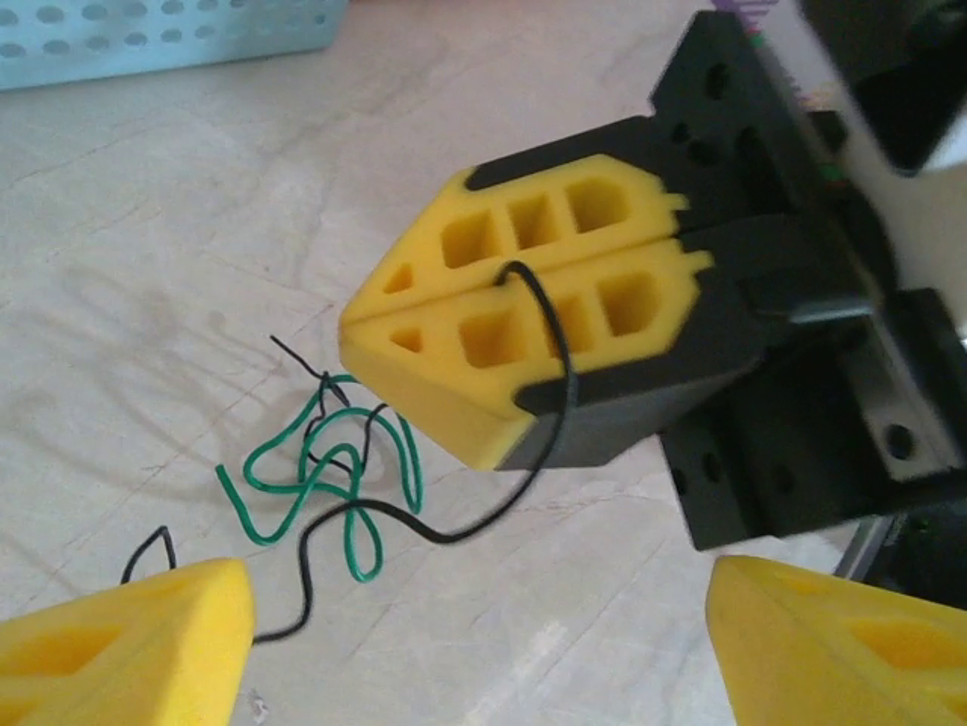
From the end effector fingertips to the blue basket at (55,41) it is 262 millimetres.
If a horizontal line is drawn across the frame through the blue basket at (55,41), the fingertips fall below it.
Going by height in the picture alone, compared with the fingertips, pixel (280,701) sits lower.
